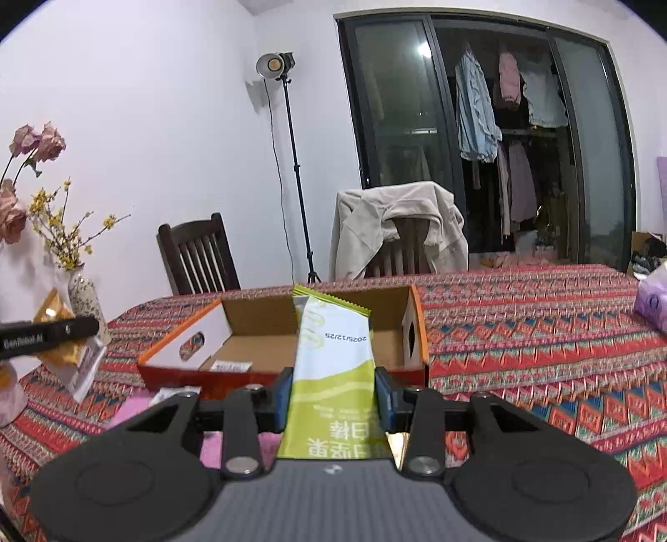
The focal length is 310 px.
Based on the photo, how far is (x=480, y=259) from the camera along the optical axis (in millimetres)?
3235

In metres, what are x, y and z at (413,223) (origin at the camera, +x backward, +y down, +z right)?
(-1.235, -0.323, 0.327)

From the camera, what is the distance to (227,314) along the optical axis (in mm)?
531

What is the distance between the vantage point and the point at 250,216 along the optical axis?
159.7cm

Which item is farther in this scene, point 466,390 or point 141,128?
point 141,128

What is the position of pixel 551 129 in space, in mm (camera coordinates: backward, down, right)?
(-2607, -2057, 2601)

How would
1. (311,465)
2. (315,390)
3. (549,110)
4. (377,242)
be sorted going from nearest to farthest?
(311,465)
(315,390)
(377,242)
(549,110)

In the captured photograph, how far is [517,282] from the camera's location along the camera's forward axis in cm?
59.8

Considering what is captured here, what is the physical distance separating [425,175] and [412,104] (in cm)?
53.7

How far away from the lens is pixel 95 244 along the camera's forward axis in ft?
2.218

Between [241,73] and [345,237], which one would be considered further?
[241,73]

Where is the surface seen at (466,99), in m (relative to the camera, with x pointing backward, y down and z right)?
(-2.061, -1.725, 1.126)

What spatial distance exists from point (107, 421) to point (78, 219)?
0.629m

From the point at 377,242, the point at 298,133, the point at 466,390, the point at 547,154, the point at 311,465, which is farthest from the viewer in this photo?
the point at 547,154

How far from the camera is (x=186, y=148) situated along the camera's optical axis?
1.084 m

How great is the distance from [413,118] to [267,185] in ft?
3.679

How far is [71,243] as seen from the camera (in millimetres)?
506

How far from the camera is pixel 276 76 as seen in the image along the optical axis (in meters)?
1.538

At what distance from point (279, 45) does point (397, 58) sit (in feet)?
2.743

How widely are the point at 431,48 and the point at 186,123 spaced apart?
1724mm

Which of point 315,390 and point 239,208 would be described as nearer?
point 315,390

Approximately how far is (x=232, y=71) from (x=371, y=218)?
4.198ft

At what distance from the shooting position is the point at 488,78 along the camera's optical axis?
2.026 meters
